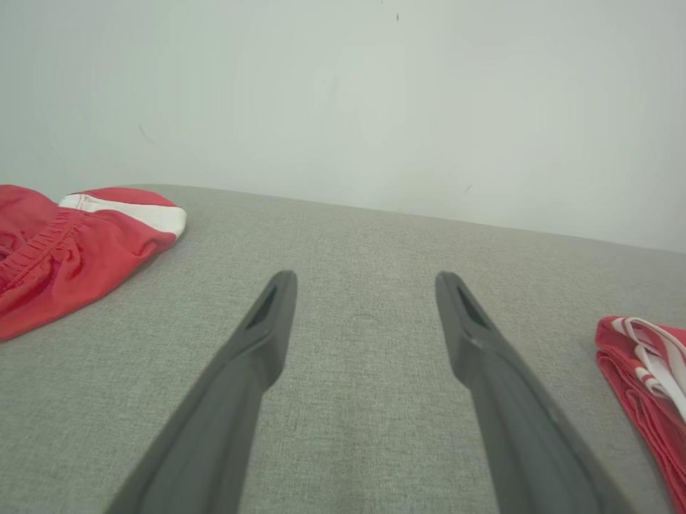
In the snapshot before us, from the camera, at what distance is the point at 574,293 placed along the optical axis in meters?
0.333

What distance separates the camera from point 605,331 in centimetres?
25.1

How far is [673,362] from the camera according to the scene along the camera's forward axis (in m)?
0.209

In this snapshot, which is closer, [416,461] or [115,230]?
[416,461]

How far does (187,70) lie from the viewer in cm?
56.6

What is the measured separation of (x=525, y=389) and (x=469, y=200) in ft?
2.115

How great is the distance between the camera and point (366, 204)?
66.7cm

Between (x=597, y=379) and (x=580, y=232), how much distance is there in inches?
21.74

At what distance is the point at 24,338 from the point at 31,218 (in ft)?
0.476

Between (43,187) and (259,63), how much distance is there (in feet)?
1.585

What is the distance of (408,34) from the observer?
53.7cm

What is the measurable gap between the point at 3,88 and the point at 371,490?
82.3 cm

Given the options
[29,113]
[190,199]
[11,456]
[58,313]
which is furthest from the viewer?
[29,113]

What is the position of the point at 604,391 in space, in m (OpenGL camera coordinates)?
(0.188, -0.097, -0.232)

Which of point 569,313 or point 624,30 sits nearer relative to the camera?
point 569,313

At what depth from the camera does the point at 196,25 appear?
21.13 inches

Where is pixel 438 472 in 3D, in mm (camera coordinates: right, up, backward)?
(52, -118, -180)

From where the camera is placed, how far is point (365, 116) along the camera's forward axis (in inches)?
23.38

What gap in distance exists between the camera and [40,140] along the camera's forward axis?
0.619m

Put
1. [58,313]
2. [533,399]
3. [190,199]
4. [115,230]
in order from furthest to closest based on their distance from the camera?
[190,199] > [115,230] > [58,313] > [533,399]

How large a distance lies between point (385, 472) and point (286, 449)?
0.180ft

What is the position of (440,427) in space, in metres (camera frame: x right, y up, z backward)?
(0.059, -0.103, -0.199)

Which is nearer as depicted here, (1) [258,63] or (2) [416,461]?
(2) [416,461]
